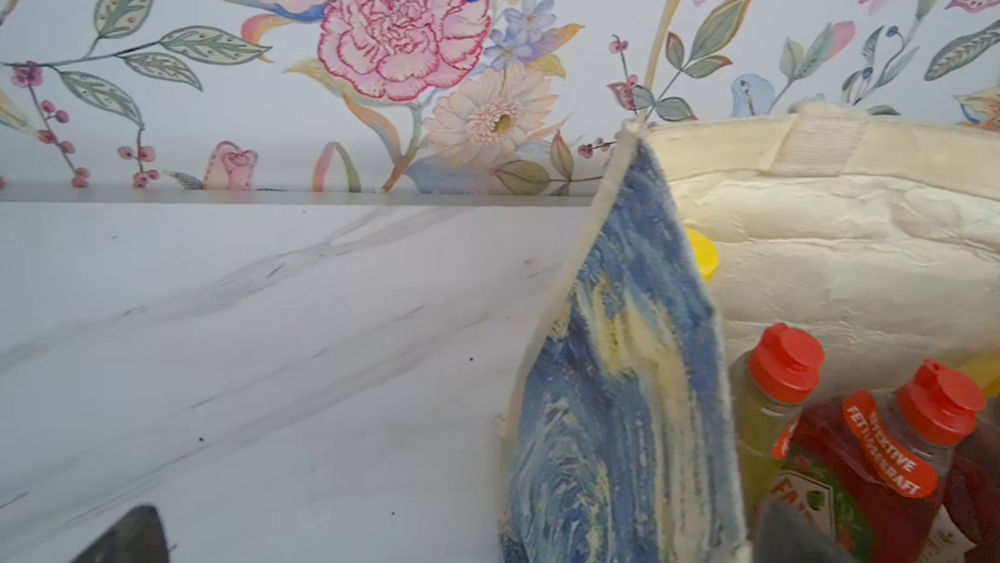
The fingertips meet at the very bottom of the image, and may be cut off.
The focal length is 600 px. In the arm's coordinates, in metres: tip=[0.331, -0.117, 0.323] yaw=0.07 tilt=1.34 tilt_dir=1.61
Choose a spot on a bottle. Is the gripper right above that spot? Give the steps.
Bottle: pixel (864, 468)
Where the gripper would land: below the image
Error right in the image ≈ 0.229 m
Error up in the image ≈ 0.108 m
Image right, in the arm's axes = (cos(yaw), sin(yaw)) = (cos(0.07), sin(0.07)) = (0.998, 0.070)
Image up, in the arm's axes = (-sin(yaw), cos(yaw)) = (-0.070, 0.998)
Move = error right * image right + error up * image up = 0.229 * (0.998, 0.070) + 0.108 * (-0.070, 0.998) = (0.221, 0.124) m
New position = tip + move = (0.331, -0.117) + (0.221, 0.124) = (0.552, 0.007) m
Length of the move = sqrt(0.221^2 + 0.124^2) = 0.253 m
Lined up (within 0.02 m)? 0.253 >= 0.02, so no
